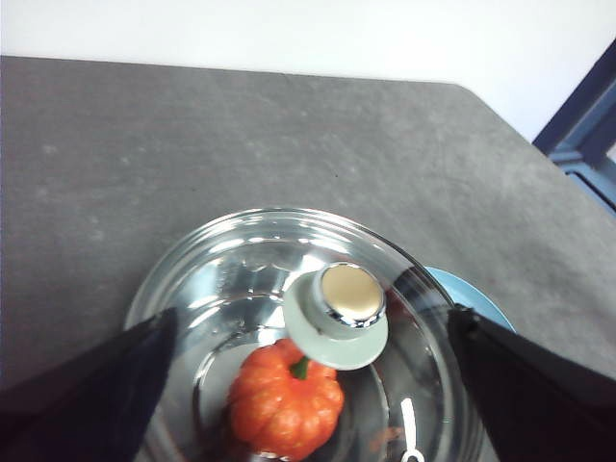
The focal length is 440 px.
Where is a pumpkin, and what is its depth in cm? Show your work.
Position in the image: (285, 397)
Opposite edges: (238, 373), (331, 435)
Apparent size = sqrt((331 - 238)^2 + (435 - 373)^2) = 112 px
True size ≈ 7.6 cm
Depth = focal length * true size / apparent size = 440 * 7.6 / 112 = 29.9 cm
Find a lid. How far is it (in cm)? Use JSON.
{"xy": [227, 276], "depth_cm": 34.7}
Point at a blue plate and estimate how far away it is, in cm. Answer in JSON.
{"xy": [460, 291], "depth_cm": 57.0}
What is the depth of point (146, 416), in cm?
10.7
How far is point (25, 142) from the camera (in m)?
0.51
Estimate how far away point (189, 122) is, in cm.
63.8
